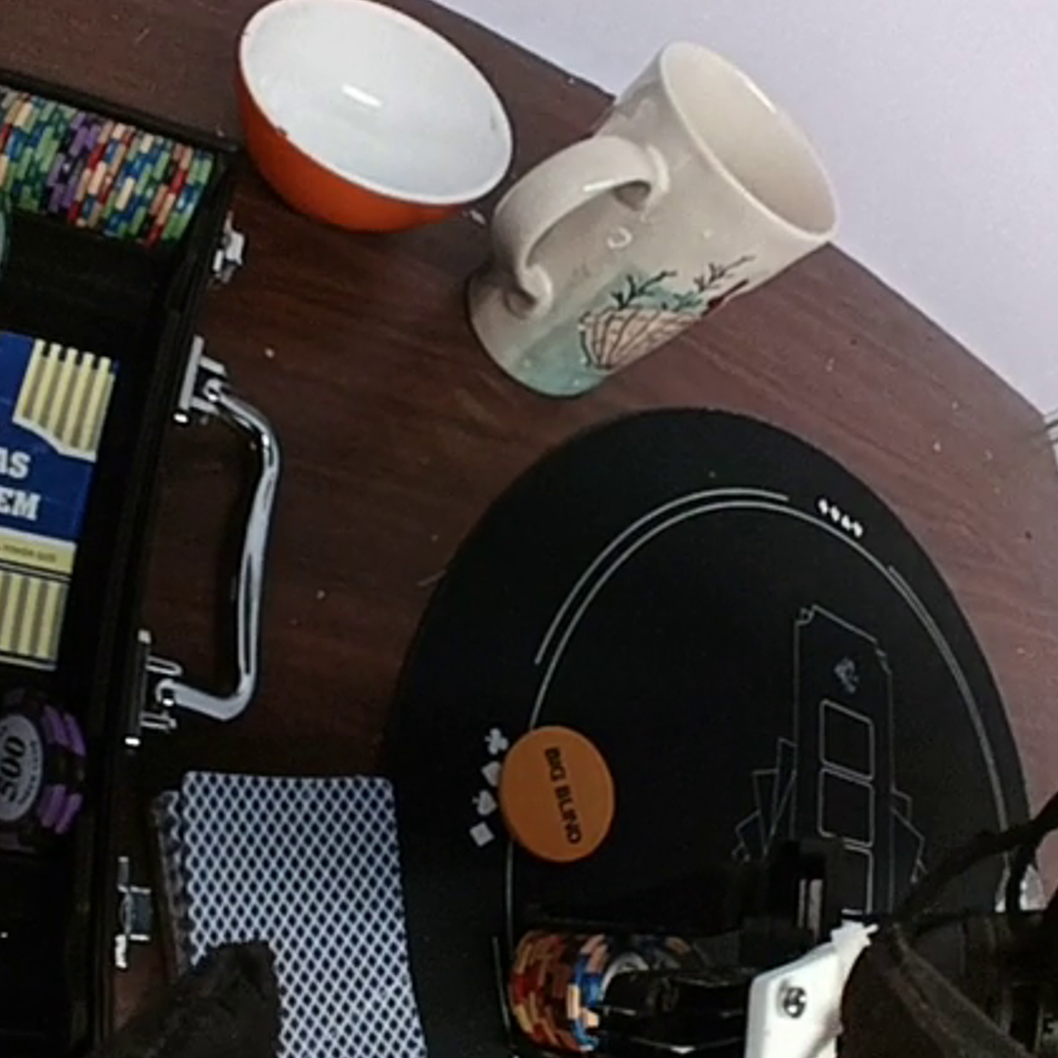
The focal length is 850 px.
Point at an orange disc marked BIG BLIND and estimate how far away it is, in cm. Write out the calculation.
Location: (556, 787)
Edges: (557, 727), (557, 860)
Span in pixels = 860 − 727 = 133 px
True span ≈ 4.7 cm
Depth = focal length × true span ÷ span in pixels = 850 × 4.7 ÷ 133 = 30.0 cm
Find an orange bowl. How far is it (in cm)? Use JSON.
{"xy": [375, 126], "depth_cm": 32.2}
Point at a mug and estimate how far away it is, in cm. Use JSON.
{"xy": [694, 194], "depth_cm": 25.2}
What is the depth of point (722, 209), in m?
0.25
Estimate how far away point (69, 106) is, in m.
0.22
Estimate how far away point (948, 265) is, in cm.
65.1
